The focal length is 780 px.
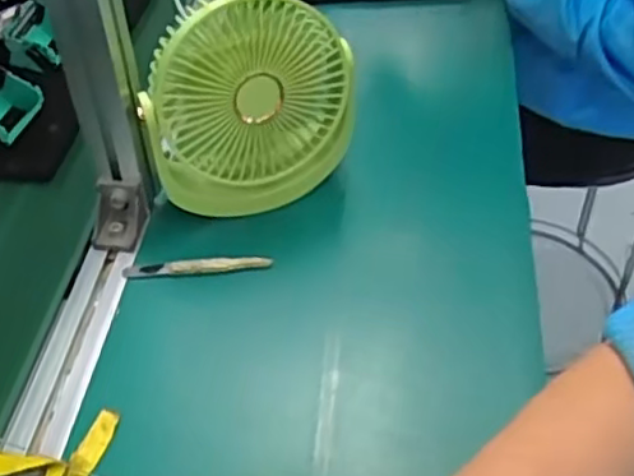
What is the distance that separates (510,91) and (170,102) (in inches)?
24.01

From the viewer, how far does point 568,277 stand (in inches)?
61.90

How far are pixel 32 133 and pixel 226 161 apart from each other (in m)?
0.206

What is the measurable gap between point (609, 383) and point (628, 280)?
39.69 inches

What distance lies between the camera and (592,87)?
0.930 metres

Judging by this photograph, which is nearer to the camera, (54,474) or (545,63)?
(54,474)

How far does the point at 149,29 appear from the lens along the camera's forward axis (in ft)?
3.146

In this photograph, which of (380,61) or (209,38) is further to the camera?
(380,61)

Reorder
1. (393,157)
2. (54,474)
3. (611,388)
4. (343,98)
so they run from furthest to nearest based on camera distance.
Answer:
(393,157) > (343,98) > (54,474) > (611,388)

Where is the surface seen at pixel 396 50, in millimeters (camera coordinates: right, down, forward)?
(95, -230, 965)

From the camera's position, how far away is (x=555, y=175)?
3.670 feet

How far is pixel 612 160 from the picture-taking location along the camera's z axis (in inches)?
43.29

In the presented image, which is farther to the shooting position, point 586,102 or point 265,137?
point 586,102

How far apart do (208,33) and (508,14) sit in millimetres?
472

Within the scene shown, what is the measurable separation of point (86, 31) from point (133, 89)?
60 mm

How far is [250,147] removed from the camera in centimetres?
61.9

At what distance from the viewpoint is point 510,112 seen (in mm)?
1086

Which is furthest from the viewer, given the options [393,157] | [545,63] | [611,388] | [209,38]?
[393,157]

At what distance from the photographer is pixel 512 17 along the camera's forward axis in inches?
35.80

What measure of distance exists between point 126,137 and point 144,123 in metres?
0.021

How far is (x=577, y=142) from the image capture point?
1.062 metres

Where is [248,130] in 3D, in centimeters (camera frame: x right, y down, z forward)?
(-5.4, -8.3, 60.2)

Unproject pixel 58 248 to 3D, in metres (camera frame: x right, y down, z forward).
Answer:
(-0.228, 0.009, 0.670)
